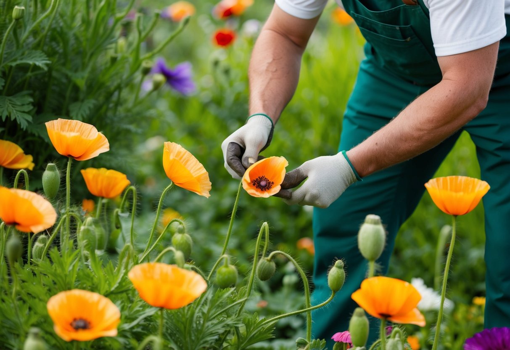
Input: How far does the camera sit from the white gardening glove at (320,180)?
Options: 2 feet | 5 feet | 1 foot | 3 feet
Output: 5 feet
Input: How far does the yellow-orange poppy flower at (166,284) lie from the point of view of this shot?
Options: 4 feet | 8 feet
Output: 4 feet
Input: what is distance of the green seed pod at (371,237) to the camera
Options: 8 feet | 17 feet | 36 feet | 4 feet
Output: 4 feet
Input: Say the depth of the green glove cuff at (352,166).
Options: 5 feet | 11 feet
Output: 5 feet
Input: How far are the green seed pod at (371,237) and the white gardening glove at (320,180) from each other?
Options: 2 feet | 1 foot | 4 feet
Output: 1 foot
Input: closer to camera: pixel (438,123) or pixel (92,51)?
Options: pixel (92,51) | pixel (438,123)
Output: pixel (438,123)
Input: Distance of pixel (507,141) from camera < 3 feet?
Options: Yes | No
Output: No
